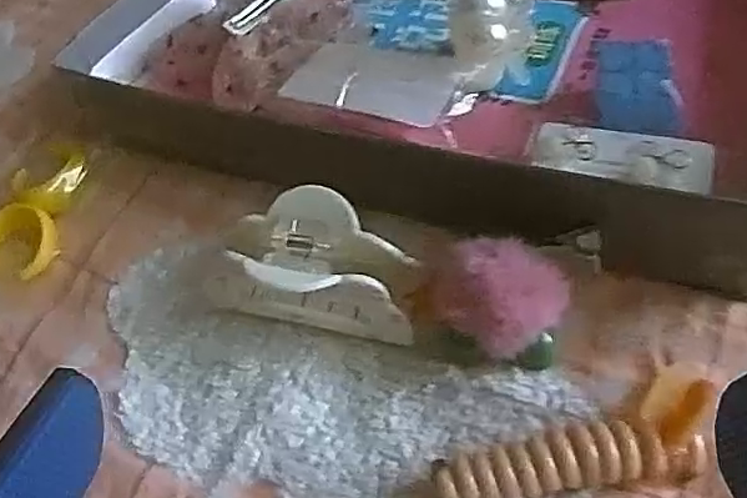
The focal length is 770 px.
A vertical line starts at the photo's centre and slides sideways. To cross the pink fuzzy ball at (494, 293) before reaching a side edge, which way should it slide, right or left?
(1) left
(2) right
2
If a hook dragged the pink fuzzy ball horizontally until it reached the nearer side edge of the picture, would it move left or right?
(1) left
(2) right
2
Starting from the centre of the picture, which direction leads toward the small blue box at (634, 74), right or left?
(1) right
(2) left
1
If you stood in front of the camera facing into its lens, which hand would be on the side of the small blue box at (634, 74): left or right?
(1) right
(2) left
2
